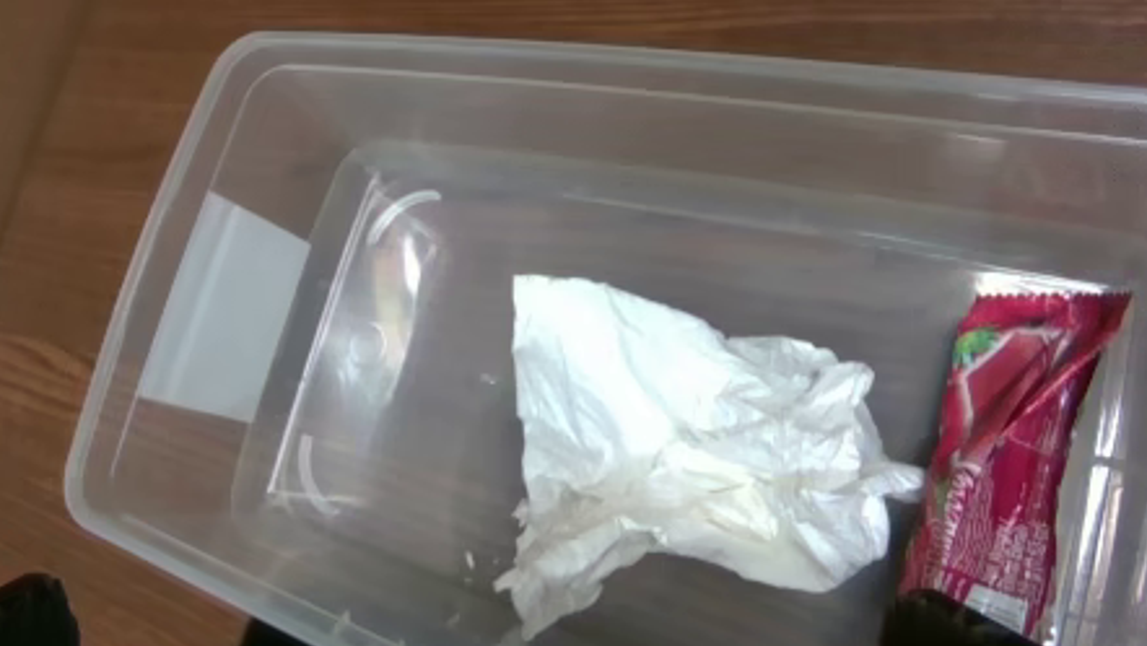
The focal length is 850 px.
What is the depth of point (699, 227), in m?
0.324
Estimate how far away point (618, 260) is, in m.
0.335
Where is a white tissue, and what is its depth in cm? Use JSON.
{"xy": [701, 455], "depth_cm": 27.1}
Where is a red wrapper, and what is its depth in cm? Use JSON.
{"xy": [1031, 343], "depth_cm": 25.3}
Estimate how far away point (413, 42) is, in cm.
27.7
